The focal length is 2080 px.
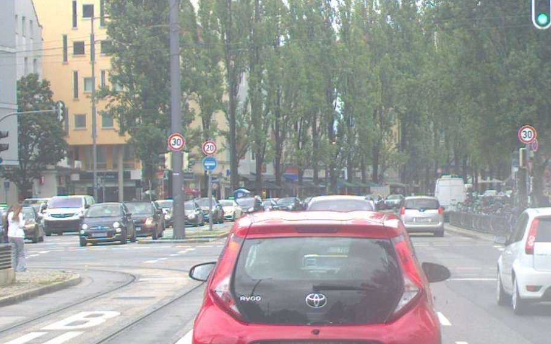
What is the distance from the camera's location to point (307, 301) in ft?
41.9

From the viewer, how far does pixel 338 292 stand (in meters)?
12.8

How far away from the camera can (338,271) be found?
12.8 meters

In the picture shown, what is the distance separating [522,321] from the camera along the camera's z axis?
26.4 meters

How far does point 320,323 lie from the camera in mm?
12688

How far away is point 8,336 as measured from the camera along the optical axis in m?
23.6

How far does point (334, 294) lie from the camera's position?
1271 cm

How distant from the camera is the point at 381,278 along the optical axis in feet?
42.0

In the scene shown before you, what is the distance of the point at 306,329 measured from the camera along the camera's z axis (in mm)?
12728
